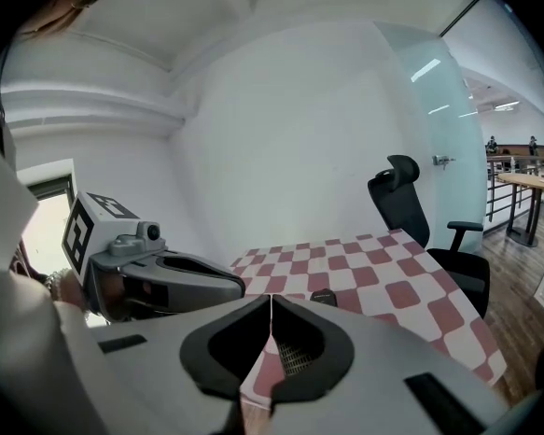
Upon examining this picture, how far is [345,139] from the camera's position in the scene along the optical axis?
36.89 inches

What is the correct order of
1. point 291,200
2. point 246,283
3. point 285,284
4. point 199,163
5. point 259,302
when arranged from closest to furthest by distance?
point 259,302 → point 285,284 → point 246,283 → point 291,200 → point 199,163

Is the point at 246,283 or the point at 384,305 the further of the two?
the point at 246,283

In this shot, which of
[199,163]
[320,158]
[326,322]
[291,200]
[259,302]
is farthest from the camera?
[199,163]

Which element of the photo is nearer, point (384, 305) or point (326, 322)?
point (326, 322)

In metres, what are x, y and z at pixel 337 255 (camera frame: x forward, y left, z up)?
(0.491, -0.246, -0.141)

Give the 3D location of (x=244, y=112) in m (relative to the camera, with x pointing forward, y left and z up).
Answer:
(1.053, 0.238, 0.908)

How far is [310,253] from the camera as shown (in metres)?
0.565

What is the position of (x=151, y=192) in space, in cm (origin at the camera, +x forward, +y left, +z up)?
(111.4, 116.2, 25.2)

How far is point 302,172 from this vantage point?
1.089 m

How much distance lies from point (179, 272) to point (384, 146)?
53.57 inches

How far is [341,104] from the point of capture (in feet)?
2.828

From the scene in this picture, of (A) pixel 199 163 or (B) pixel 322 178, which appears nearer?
(B) pixel 322 178

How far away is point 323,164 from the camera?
103.4cm

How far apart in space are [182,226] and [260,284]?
1.322 metres

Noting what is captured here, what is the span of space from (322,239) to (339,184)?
1.592ft

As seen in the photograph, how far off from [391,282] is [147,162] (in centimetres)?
189.6

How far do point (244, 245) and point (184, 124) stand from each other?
1460mm

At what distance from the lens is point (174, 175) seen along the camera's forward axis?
54.40 inches

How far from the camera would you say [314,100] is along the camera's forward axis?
2.959 ft

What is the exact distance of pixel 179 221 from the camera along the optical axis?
4.469ft

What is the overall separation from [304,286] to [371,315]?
20.4cm

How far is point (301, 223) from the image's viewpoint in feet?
3.940
